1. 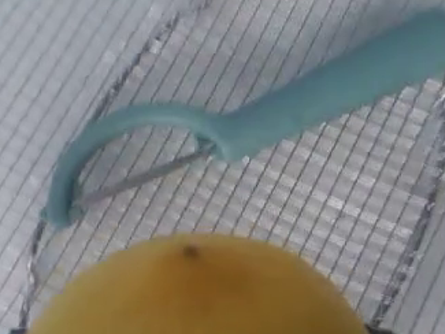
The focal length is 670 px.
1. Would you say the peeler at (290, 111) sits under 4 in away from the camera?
nope
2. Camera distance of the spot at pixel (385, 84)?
about 9.4 in
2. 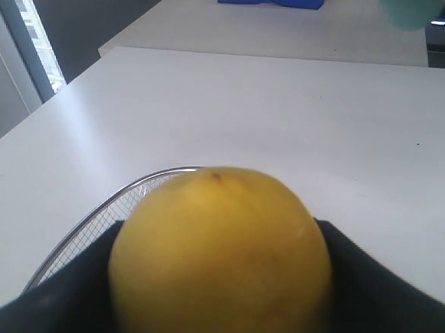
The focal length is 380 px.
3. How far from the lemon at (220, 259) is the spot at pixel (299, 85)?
about 24.9 in
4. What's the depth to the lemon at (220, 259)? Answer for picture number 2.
about 3.2 in
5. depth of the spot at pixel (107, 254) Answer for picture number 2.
about 3.7 in
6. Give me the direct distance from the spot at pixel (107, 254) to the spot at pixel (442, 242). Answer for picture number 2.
about 15.6 in
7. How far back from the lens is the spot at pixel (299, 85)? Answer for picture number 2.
about 26.5 in
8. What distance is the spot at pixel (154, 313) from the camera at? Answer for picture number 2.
about 3.1 in
